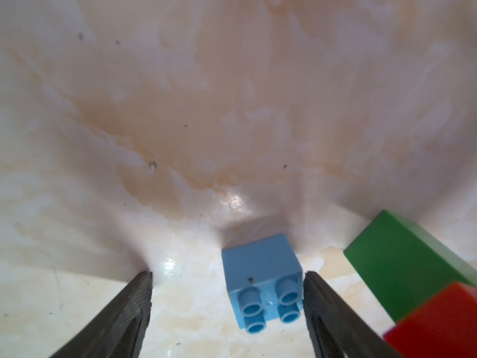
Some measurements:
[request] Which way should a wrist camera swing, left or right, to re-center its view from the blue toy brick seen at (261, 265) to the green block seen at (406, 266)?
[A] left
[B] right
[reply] [B]
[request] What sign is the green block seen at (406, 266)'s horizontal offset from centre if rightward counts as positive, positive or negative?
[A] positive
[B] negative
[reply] [A]
